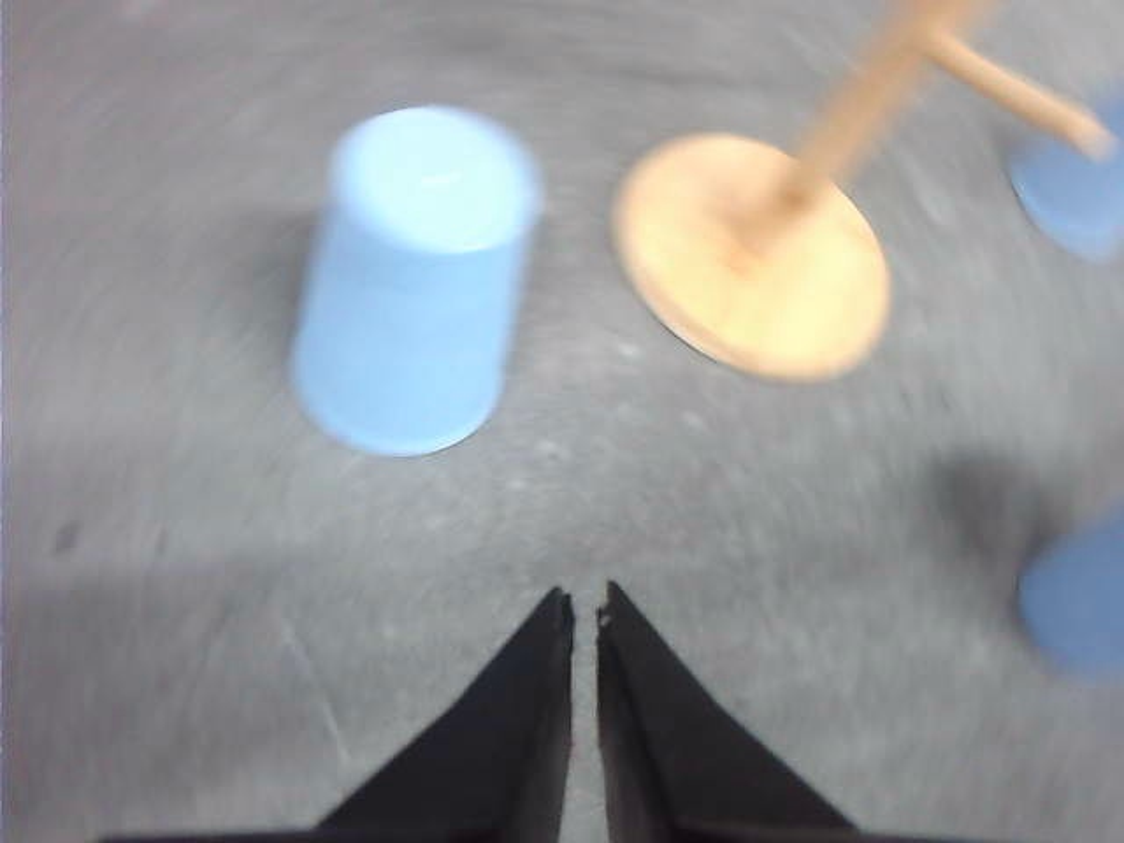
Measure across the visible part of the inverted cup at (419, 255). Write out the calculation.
Physical size ≈ 13.2 cm
Endpoints: (379, 453), (450, 108)
Size in pixels = √((450 − 379)² + (453 − 108)²) = 352 px
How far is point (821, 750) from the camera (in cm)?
30.9
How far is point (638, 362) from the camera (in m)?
0.373
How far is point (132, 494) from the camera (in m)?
0.283
